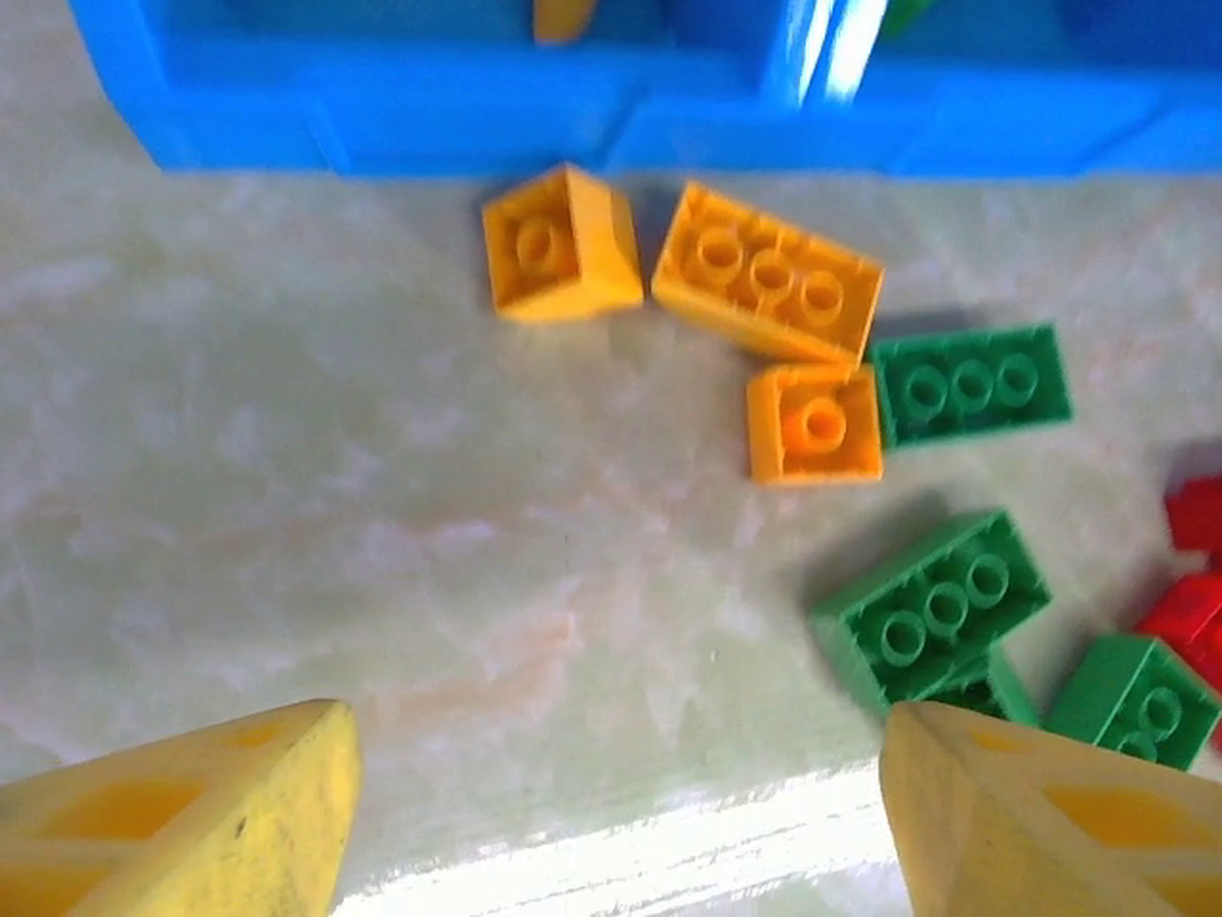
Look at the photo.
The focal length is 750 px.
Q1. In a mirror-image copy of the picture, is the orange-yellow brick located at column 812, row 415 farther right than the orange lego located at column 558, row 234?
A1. No

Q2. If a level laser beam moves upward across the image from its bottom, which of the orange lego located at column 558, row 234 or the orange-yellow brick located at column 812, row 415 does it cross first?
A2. The orange-yellow brick

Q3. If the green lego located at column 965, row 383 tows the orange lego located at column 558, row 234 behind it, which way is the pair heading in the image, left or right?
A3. Right

